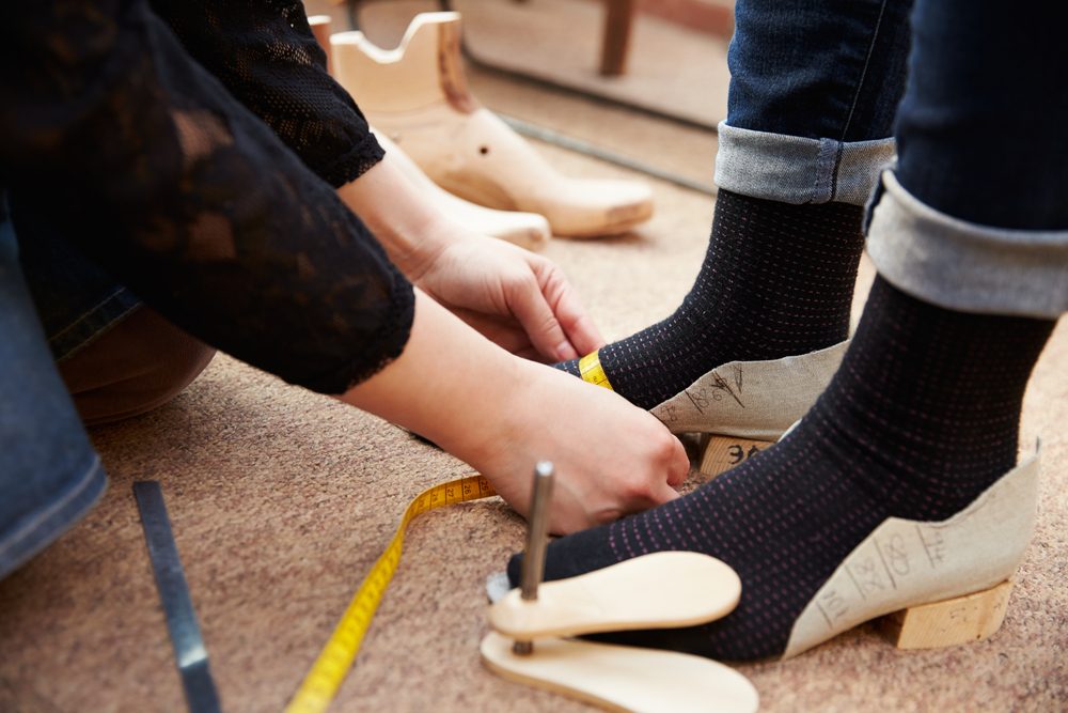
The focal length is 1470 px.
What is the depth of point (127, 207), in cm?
63.7
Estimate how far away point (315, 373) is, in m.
0.692
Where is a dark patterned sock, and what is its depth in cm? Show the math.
Location: (842, 470)
Endpoints: (619, 637), (1047, 321)
Span in the image = √((1047 - 619)² + (637 - 321)²) = 532 px
Actual span ≈ 25.7 cm
Distance from the camera = focal length × actual span / span in the image = 1470 × 25.7 / 532 = 71.0 cm
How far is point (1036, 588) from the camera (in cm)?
80.6
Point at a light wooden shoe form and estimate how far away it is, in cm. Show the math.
Location: (471, 134)
Endpoints: (333, 34), (625, 230)
Span in the image = √((625 - 333)² + (230 - 34)²) = 352 px
Actual span ≈ 31.1 cm
Distance from the camera = focal length × actual span / span in the image = 1470 × 31.1 / 352 = 129.9 cm
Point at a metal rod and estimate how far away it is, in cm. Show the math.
Location: (535, 542)
Endpoints: (522, 653), (546, 461)
Span in the image = √((546 - 522)² + (653 - 461)²) = 193 px
Actual span ≈ 8.6 cm
Distance from the camera = focal length × actual span / span in the image = 1470 × 8.6 / 193 = 65.5 cm
